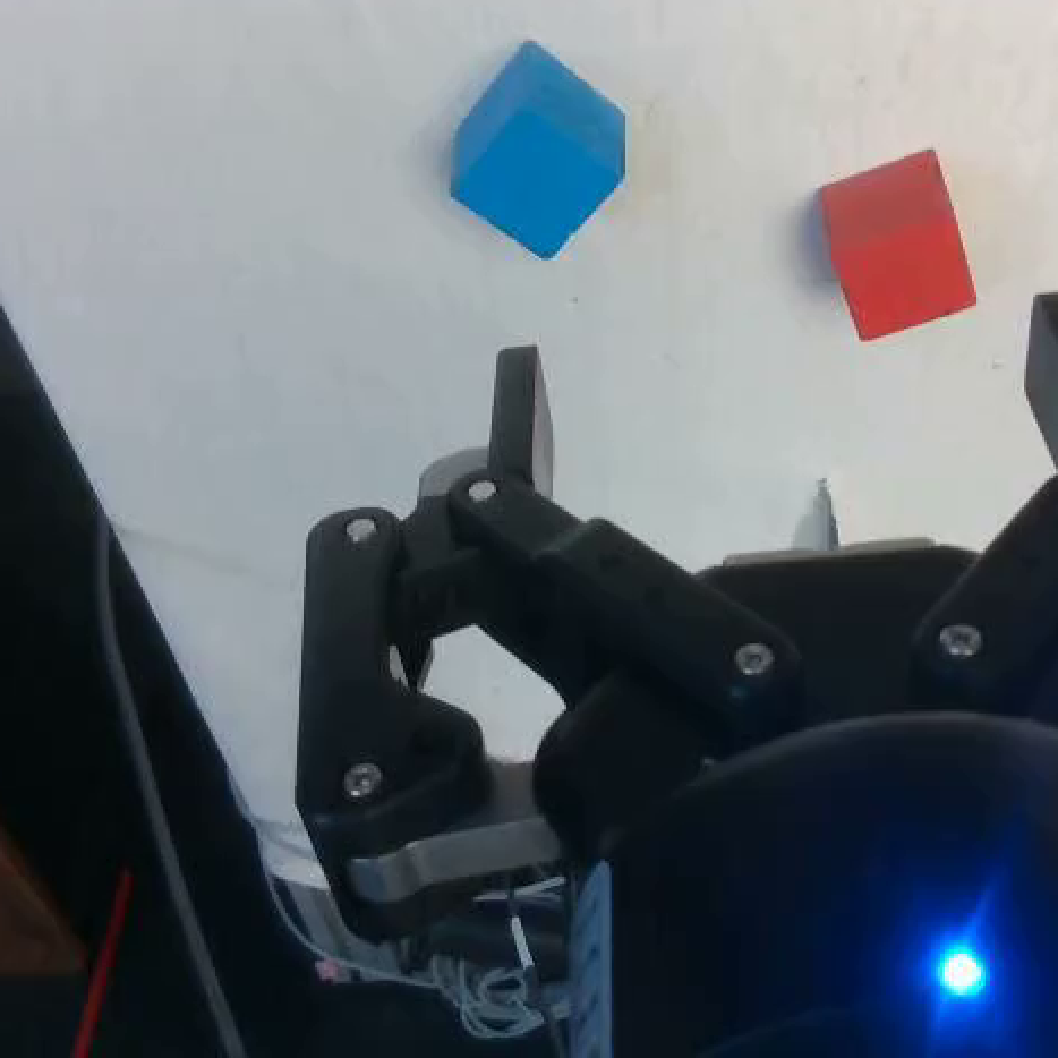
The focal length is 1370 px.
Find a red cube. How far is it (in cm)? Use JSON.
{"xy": [896, 245], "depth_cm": 54.6}
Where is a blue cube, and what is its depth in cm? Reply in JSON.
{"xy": [540, 148], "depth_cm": 51.5}
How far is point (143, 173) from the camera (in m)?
0.58
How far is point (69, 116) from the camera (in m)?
0.56
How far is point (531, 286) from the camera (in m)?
0.62
